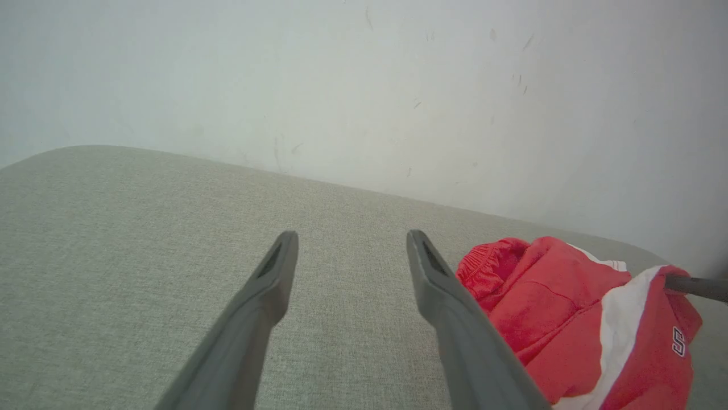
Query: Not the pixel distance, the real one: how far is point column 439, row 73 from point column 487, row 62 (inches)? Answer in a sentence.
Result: The vector from point column 439, row 73 to point column 487, row 62 has a length of 3.2 inches.
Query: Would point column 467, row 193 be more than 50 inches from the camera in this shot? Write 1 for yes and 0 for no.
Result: 0
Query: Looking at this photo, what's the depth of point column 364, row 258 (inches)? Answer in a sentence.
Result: Point column 364, row 258 sits 10.6 inches from the camera.
